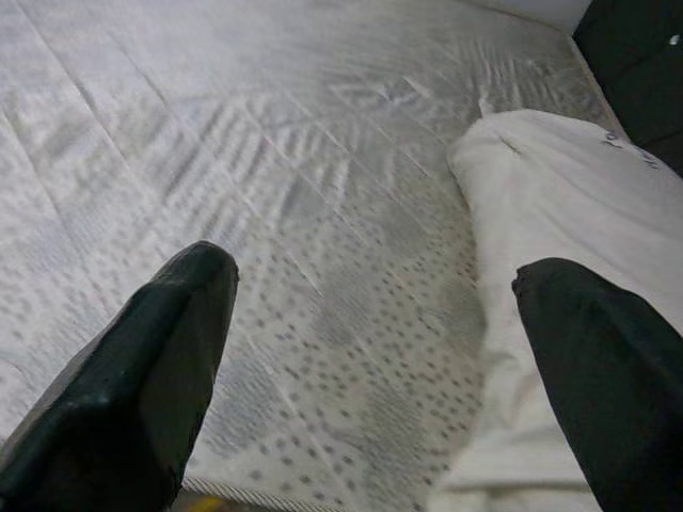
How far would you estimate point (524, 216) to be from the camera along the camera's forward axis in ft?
1.594

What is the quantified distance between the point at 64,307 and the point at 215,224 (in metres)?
0.182

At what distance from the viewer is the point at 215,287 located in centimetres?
8.6

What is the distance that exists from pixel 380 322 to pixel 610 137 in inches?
16.89

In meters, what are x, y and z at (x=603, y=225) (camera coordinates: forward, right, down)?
(0.448, 0.268, -0.028)

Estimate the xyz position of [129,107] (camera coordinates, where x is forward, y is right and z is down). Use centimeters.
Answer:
(64.5, -31.8, -21.7)

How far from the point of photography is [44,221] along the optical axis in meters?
0.487

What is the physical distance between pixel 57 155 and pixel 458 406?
573 millimetres

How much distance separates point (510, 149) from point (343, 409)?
0.400 m

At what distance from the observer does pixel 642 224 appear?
452 mm

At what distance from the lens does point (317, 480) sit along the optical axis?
381 mm

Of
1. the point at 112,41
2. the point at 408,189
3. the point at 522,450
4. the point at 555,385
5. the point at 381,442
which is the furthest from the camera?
the point at 112,41

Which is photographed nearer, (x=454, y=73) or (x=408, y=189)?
(x=408, y=189)

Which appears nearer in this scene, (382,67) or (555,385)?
(555,385)

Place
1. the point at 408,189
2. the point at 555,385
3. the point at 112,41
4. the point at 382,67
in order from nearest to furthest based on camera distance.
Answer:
the point at 555,385 < the point at 408,189 < the point at 112,41 < the point at 382,67

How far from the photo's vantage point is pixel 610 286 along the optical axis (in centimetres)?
8.0

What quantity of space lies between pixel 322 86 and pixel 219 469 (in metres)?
0.658

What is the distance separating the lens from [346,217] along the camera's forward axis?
59.8 centimetres

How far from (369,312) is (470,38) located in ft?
2.965

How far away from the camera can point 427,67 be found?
0.949 metres

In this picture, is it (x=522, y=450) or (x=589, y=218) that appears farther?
(x=589, y=218)

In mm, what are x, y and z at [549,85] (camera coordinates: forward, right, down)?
(1031, 489, -397)

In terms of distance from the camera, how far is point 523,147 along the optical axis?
0.573 meters
